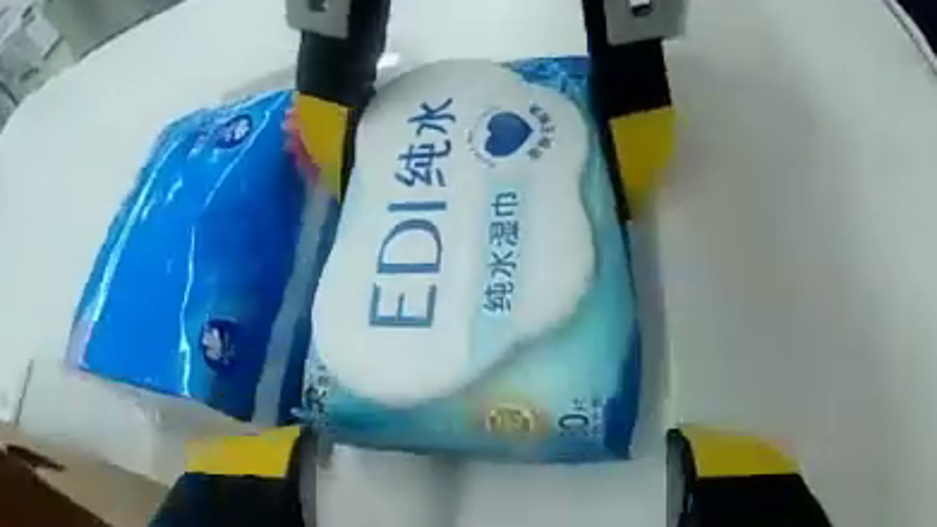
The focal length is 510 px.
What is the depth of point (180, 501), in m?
0.065
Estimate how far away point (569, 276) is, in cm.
11.9
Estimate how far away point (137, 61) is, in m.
0.451
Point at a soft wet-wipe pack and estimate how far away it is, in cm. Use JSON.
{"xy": [478, 331], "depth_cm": 11.7}
